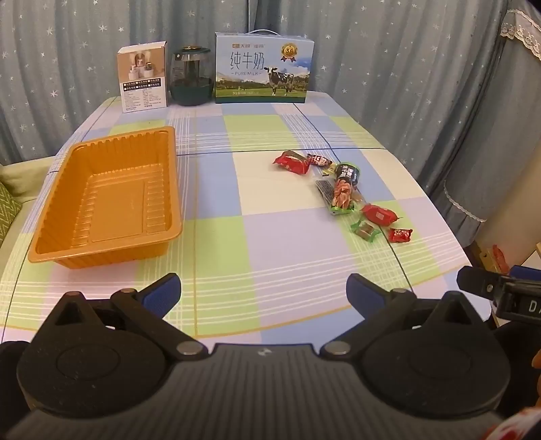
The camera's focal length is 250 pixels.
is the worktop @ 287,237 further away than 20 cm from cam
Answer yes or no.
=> Yes
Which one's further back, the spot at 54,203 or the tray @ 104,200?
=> tray @ 104,200
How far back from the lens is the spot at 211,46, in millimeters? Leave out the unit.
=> 726
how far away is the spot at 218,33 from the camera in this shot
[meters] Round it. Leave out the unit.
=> 0.58
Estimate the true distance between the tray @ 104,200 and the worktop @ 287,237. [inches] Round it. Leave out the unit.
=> 12
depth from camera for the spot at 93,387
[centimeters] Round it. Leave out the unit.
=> 4
